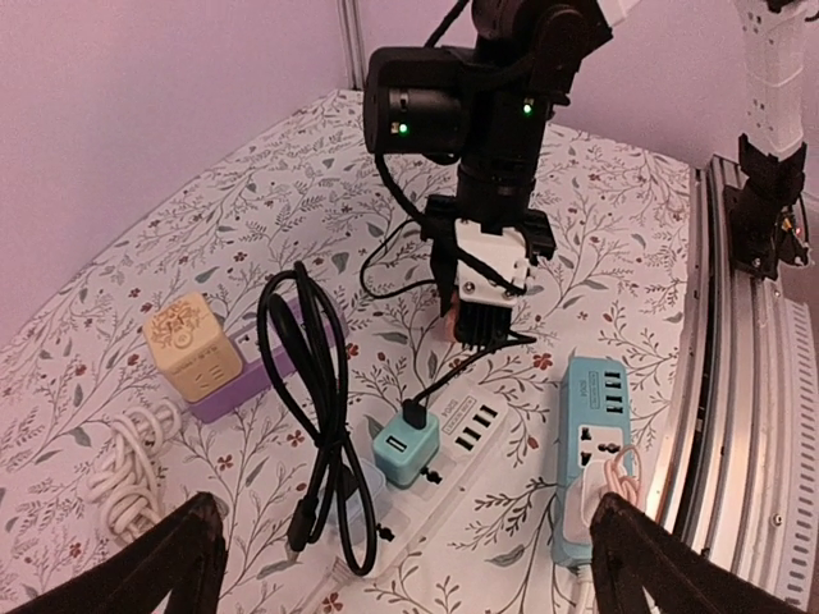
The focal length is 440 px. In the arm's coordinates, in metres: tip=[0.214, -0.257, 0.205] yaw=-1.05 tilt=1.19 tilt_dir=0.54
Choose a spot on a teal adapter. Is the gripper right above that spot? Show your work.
Teal adapter: pixel (405, 447)
Spot straight below the gripper: (422, 594)
Error right in the picture: about -0.008 m
Error up in the picture: about 0.079 m
Picture right, in the arm's axes = (cos(yaw), sin(yaw)) = (cos(-1.05), sin(-1.05)) = (0.498, -0.867)
Picture up, in the arm's axes = (-sin(yaw), cos(yaw)) = (0.867, 0.498)
Move = error right * picture right + error up * picture up = -0.008 * (0.498, -0.867) + 0.079 * (0.867, 0.498) = (0.065, 0.046) m
Goal = tip + move = (0.214, -0.257) + (0.065, 0.046) = (0.279, -0.211) m
Length of the move = sqrt(0.065^2 + 0.046^2) = 0.080 m
Lined up (within 0.02 m)? 0.080 >= 0.02, so no
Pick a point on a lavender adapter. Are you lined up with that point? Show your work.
Lavender adapter: pixel (251, 383)
Spot straight below the gripper: (422, 594)
Error right in the picture: about -0.140 m
Error up in the picture: about 0.161 m
Picture right, in the arm's axes = (cos(yaw), sin(yaw)) = (cos(-1.05), sin(-1.05)) = (0.498, -0.867)
Picture up, in the arm's axes = (-sin(yaw), cos(yaw)) = (0.867, 0.498)
Move = error right * picture right + error up * picture up = -0.140 * (0.498, -0.867) + 0.161 * (0.867, 0.498) = (0.070, 0.202) m
Goal = tip + move = (0.214, -0.257) + (0.070, 0.202) = (0.284, -0.055) m
Length of the move = sqrt(0.070^2 + 0.202^2) = 0.214 m
Lined up (within 0.02 m)? 0.214 >= 0.02, so no
